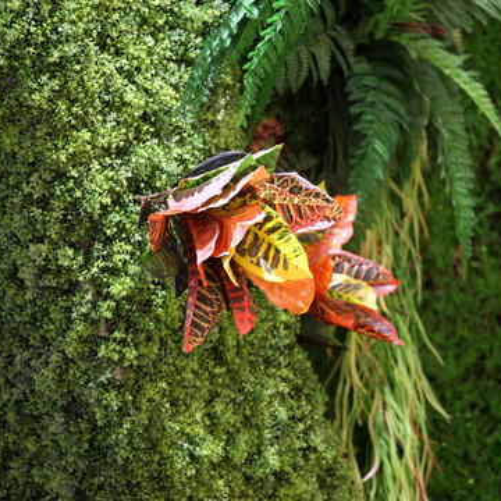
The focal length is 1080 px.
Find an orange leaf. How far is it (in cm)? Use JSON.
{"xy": [201, 301], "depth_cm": 147.1}
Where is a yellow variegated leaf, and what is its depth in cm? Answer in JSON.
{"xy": [272, 251], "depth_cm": 145.6}
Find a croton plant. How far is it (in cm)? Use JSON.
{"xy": [260, 248], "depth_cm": 146.2}
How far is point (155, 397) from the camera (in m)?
1.522
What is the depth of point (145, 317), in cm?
152.1
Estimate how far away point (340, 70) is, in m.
1.831
